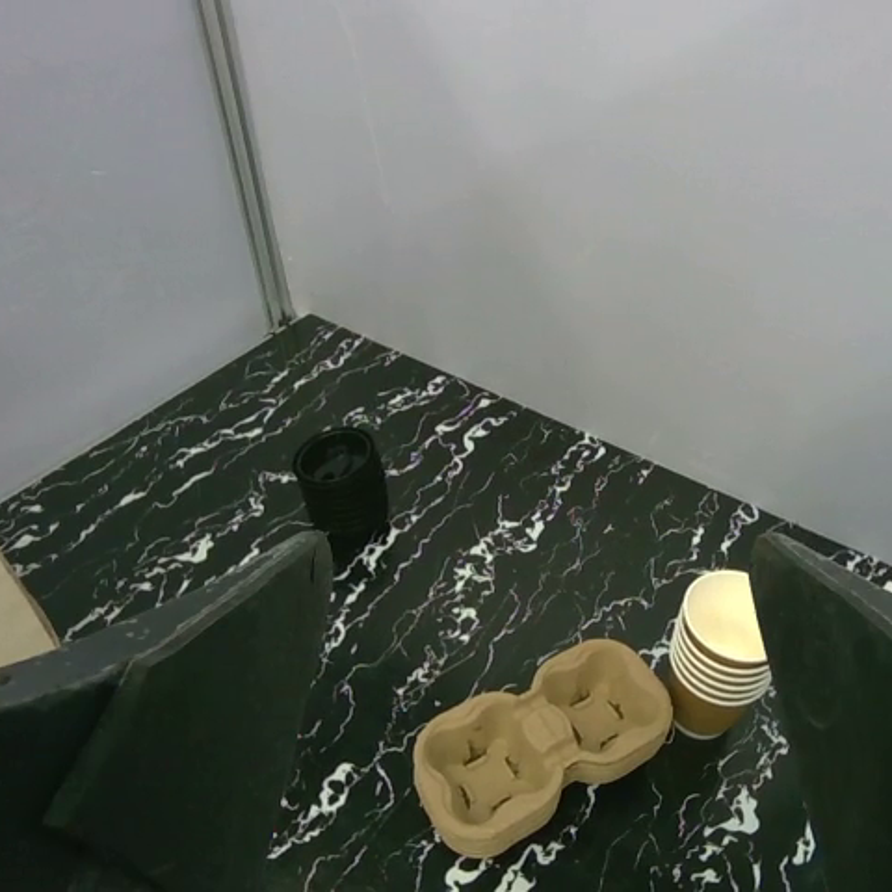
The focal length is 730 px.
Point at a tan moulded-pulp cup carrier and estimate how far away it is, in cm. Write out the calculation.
Location: (497, 757)
Opposite edges: (426, 811), (650, 671)
Apparent span = √((650 - 426)² + (811 - 671)²) = 264 px
Physical span ≈ 21.7 cm
Depth = focal length × physical span / apparent span = 730 × 21.7 / 264 = 60.0 cm
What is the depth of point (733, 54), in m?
0.608
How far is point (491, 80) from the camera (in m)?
0.736
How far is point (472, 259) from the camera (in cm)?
89.1
